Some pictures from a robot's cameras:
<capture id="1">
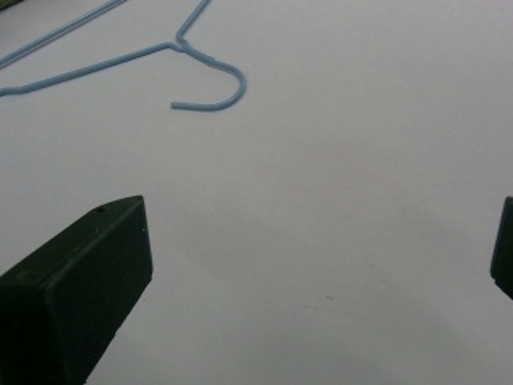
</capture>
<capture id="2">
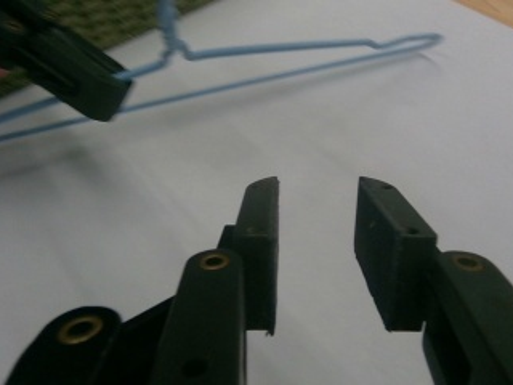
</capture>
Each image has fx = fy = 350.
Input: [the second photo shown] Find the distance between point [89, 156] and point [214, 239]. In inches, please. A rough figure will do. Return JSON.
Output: {"value_in": 5}
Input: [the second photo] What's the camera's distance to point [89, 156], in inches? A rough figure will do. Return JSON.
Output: {"value_in": 10}
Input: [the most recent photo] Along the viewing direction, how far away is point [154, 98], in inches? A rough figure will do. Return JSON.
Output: {"value_in": 11}
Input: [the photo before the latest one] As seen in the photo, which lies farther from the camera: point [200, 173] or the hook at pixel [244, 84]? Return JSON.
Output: {"value": "hook at pixel [244, 84]"}
